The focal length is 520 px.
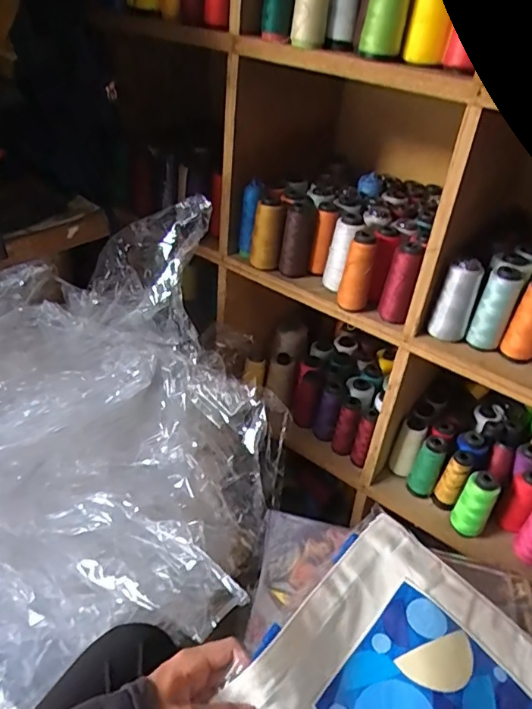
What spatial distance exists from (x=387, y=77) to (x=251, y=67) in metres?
0.201

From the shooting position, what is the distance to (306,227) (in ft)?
2.543

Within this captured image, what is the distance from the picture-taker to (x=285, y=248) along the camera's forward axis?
2.607ft

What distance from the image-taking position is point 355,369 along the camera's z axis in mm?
991

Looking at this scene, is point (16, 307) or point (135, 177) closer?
point (16, 307)

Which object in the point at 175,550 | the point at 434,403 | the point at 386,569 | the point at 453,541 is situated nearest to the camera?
the point at 386,569

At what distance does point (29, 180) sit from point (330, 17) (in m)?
0.490

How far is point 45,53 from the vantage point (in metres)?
0.692

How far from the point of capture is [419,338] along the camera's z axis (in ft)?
2.354

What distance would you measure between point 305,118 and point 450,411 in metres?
0.554

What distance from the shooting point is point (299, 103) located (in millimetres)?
759

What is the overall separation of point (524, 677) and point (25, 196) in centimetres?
87.5

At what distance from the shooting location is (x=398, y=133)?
91.3 centimetres

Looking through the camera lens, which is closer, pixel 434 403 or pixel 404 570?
pixel 404 570

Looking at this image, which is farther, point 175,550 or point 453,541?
point 453,541

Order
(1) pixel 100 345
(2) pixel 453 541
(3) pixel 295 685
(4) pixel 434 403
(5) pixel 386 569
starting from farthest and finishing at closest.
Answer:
(4) pixel 434 403
(2) pixel 453 541
(1) pixel 100 345
(5) pixel 386 569
(3) pixel 295 685

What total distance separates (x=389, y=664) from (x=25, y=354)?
59.6 cm

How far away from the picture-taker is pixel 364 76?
1.949ft

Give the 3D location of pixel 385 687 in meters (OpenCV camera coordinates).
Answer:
(0.105, 0.293, 0.462)

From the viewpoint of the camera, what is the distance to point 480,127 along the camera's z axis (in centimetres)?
55.4

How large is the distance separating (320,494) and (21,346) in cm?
73.2

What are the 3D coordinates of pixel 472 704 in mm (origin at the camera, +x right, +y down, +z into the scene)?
(178, 302, 452)

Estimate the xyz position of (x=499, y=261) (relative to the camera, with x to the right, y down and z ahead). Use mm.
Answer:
(307, -122, 673)
